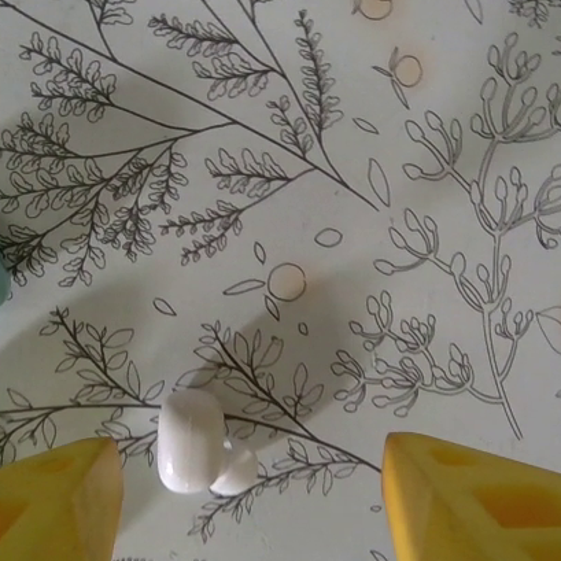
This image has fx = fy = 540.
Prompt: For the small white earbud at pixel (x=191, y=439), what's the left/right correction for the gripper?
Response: Roughly 0.012 meters left.

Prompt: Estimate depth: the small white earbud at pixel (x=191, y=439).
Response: Roughly 0.107 meters from the viewpoint.

